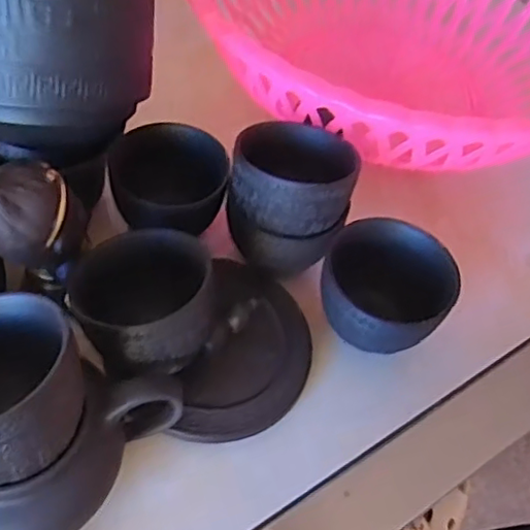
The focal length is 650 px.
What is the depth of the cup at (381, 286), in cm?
29.6
